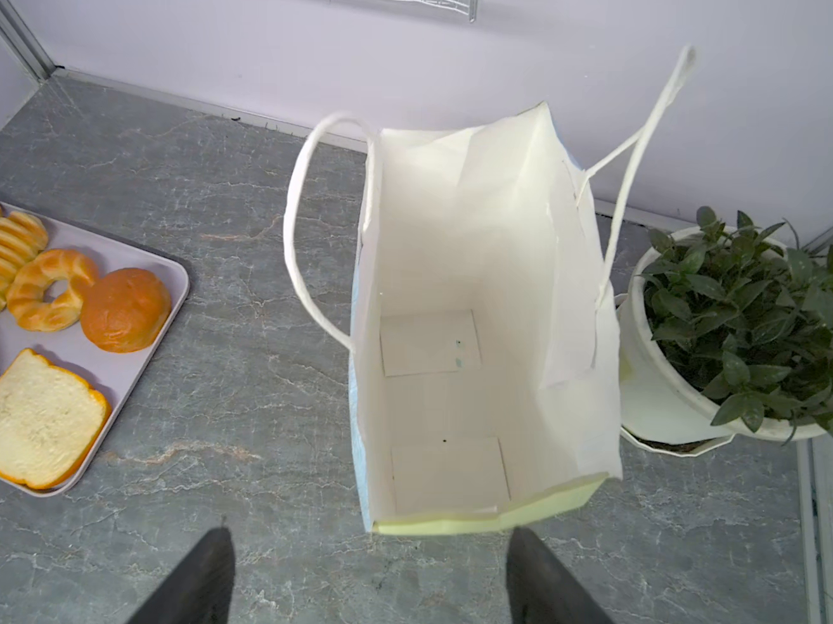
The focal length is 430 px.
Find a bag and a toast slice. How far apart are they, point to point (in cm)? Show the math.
Bag: at (482, 341), depth ~ 47.6 cm
Toast slice: at (29, 433), depth ~ 44.0 cm
Difference across the image ~ 48.3 cm
Depth difference = 47.6 - 44.0 = 3.6 cm
Total distance = sqrt(difference across the image**2 + depth difference**2) = sqrt(48.3**2 + 3.6**2) = 48.4 cm
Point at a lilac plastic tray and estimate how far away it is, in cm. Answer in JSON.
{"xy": [109, 370], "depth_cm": 48.6}
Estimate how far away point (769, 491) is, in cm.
40.9
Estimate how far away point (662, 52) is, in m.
0.423
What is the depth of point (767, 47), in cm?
39.1
